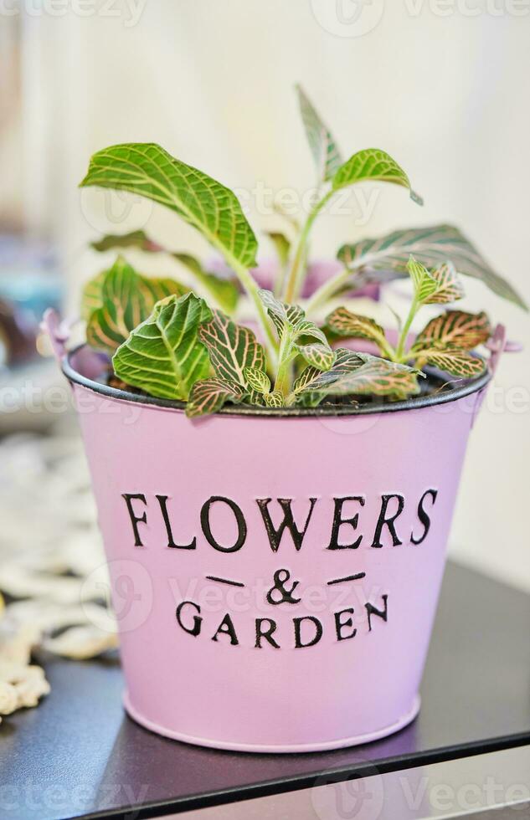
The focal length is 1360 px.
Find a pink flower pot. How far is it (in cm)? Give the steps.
Position in the image: (272, 558)
Edge pixels: (48, 324), (423, 662)
Apparent span = √((423 − 48)² + (662 − 324)²) = 505 px
Physical span ≈ 14.3 cm
Depth = focal length × physical span ÷ apparent span = 1360 × 14.3 ÷ 505 = 38.5 cm
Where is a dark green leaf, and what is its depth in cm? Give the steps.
Position in the image: (178, 194)
Edge pixels: (100, 151), (255, 241)
Apparent span = √((255 − 100)² + (241 − 151)²) = 179 px
Physical span ≈ 5.1 cm
Depth = focal length × physical span ÷ apparent span = 1360 × 5.1 ÷ 179 = 38.7 cm
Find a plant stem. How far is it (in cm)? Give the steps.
Position in the image: (301, 253)
Edge pixels: (286, 301), (328, 191)
Apparent span = √((328 − 286)² + (301 − 191)²) = 118 px
Physical span ≈ 3.7 cm
Depth = focal length × physical span ÷ apparent span = 1360 × 3.7 ÷ 118 = 42.6 cm
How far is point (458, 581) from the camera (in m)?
0.55
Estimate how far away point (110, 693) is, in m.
0.44
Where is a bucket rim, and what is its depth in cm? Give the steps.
Position in the image: (281, 411)
Edge pixels: (64, 374), (482, 387)
Apparent span = √((482 − 64)² + (387 − 374)²) = 418 px
Physical span ≈ 11.4 cm
Depth = focal length × physical span ÷ apparent span = 1360 × 11.4 ÷ 418 = 37.1 cm
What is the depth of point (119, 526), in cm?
39.8
